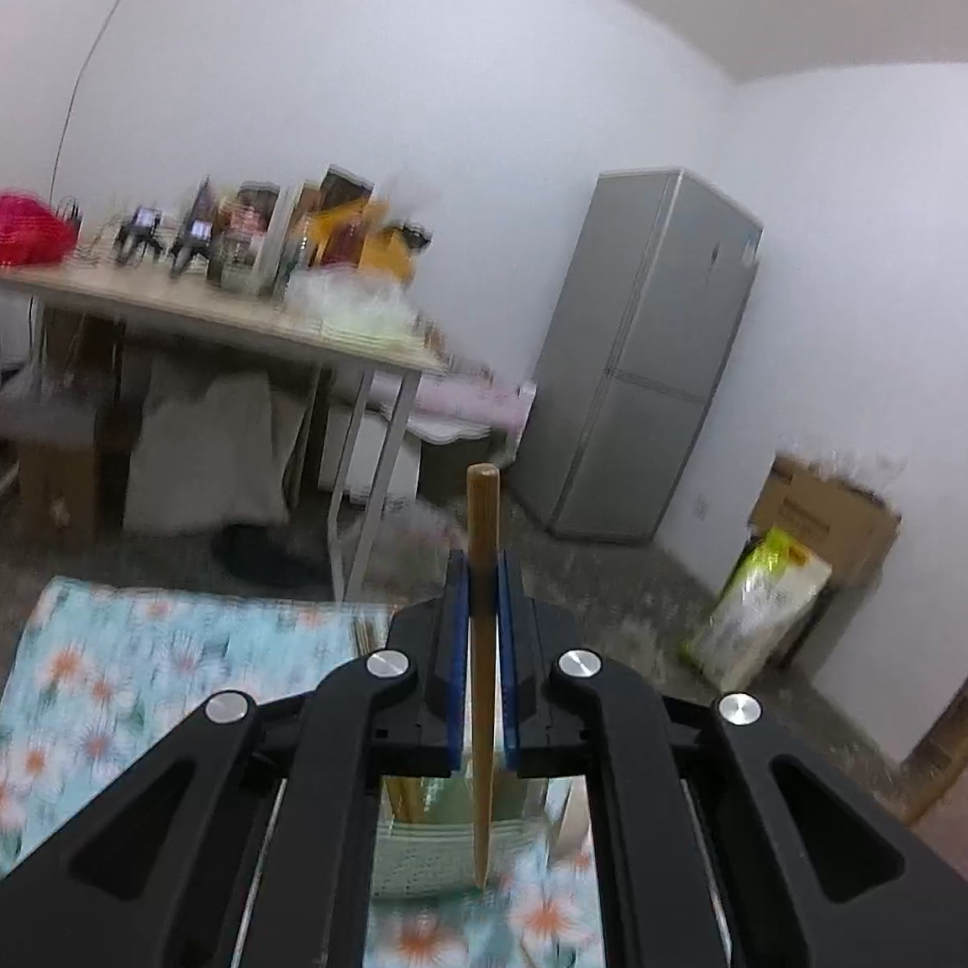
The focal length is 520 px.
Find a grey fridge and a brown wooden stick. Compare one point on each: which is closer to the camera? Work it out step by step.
Grey fridge: pixel (660, 274), depth ≈ 189.0 cm
Brown wooden stick: pixel (483, 478), depth ≈ 10.3 cm
Comparison: 10.3 < 189.0
Closer: brown wooden stick
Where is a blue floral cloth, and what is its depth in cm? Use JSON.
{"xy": [110, 668], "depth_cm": 34.0}
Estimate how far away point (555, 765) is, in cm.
6.7
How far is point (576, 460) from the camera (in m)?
2.115
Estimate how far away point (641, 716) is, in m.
0.066
